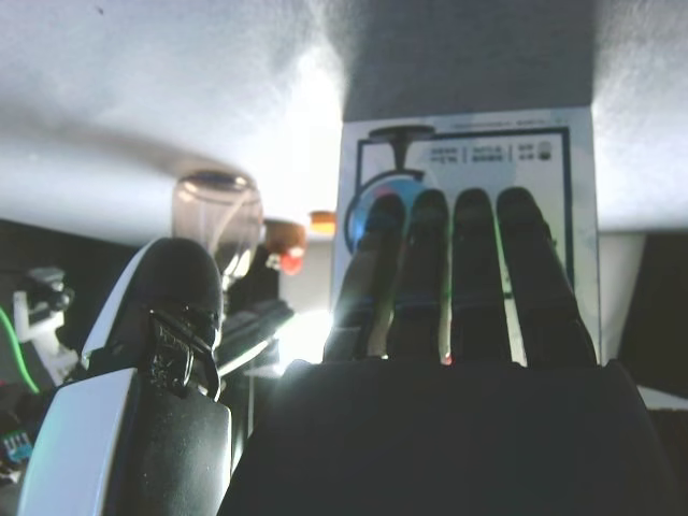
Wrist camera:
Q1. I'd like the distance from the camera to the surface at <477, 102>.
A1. 18.2 cm from the camera.

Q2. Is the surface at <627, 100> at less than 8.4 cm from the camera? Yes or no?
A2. No.

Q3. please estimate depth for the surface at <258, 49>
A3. The depth is 14.8 cm.

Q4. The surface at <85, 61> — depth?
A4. 15.5 cm or so.

